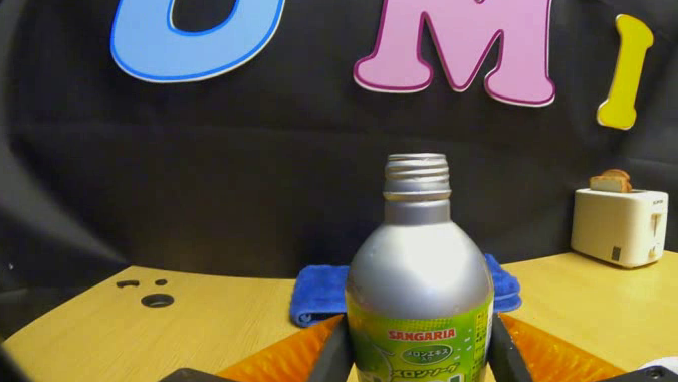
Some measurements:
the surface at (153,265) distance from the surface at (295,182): 32.3 centimetres
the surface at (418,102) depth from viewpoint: 42.2 centimetres
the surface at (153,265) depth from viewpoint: 48.8 centimetres
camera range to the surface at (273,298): 44.9 centimetres
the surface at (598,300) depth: 33.2 centimetres
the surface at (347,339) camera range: 12.6 centimetres
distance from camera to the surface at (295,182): 44.7 centimetres
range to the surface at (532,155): 47.6 centimetres
